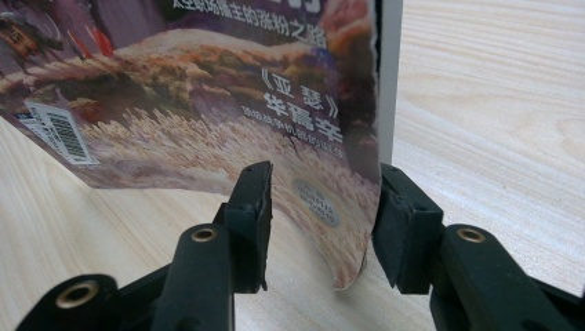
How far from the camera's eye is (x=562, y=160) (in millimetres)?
141

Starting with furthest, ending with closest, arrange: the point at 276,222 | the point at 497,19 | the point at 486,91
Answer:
the point at 497,19, the point at 486,91, the point at 276,222

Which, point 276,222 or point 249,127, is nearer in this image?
point 249,127

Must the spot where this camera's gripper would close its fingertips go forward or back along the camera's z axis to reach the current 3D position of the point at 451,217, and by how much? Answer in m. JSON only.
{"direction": "forward", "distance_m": 0.024}

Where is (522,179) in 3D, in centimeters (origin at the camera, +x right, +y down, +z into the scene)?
(10.8, 0.7, 13.9)

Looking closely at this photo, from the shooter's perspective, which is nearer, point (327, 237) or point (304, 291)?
point (327, 237)

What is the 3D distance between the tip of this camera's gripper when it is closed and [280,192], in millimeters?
16

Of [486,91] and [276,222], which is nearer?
[276,222]

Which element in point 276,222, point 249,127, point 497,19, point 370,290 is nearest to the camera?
point 249,127

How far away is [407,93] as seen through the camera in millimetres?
185

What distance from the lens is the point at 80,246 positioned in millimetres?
169

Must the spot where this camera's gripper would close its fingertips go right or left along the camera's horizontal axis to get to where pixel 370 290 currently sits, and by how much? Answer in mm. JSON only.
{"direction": "right", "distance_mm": 24}

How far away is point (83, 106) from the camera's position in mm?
119

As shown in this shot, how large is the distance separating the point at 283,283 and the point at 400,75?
148mm

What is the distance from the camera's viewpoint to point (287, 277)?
136 mm

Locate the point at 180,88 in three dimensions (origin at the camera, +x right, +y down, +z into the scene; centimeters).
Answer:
(-3.6, -2.4, 9.6)

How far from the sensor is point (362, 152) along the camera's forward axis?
73 millimetres

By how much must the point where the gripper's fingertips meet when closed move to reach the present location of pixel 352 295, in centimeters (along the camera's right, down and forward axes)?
(1.7, 4.9, 1.4)

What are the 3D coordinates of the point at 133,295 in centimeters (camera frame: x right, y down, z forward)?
(-3.2, 2.6, 6.0)

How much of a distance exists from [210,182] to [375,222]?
10.1 cm

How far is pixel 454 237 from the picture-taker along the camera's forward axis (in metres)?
0.064

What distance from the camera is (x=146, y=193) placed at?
0.181 m

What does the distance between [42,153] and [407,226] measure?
26.6 cm

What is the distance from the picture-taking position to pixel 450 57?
0.644 ft

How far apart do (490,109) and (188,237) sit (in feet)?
0.568

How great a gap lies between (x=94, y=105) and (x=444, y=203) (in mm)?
156

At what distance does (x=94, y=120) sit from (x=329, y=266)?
12.0 centimetres
